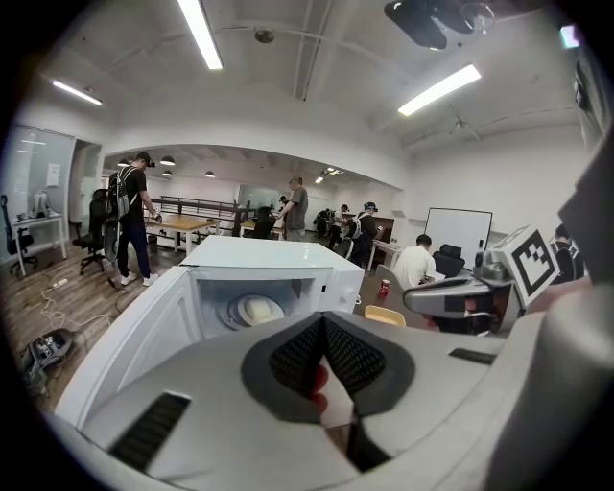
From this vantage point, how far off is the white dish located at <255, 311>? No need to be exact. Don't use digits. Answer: Thirty-eight centimetres.
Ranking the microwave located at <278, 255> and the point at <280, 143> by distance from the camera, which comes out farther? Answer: The point at <280, 143>.
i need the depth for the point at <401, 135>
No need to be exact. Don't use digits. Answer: Two hundred thirty-four centimetres.
